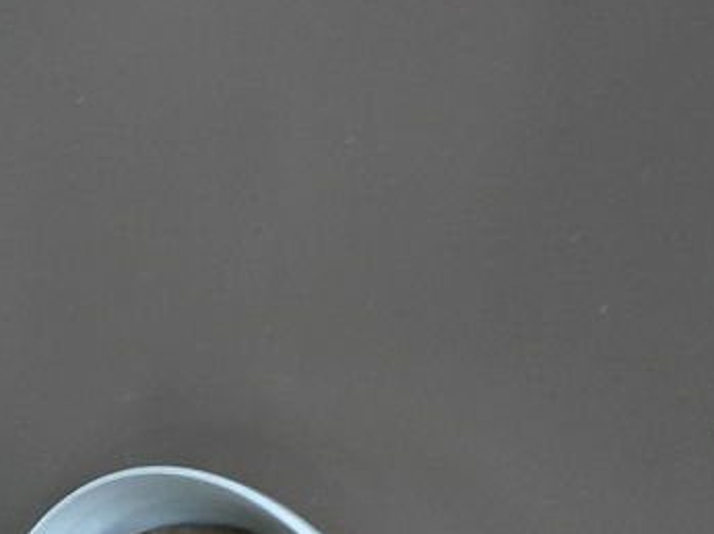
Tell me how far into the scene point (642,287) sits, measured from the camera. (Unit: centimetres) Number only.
24.6
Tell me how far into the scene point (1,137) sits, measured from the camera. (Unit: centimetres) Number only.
39.0
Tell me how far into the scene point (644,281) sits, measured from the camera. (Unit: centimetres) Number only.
24.5
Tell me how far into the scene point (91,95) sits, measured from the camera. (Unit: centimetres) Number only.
36.0
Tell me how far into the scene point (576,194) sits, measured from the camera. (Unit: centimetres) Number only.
25.6
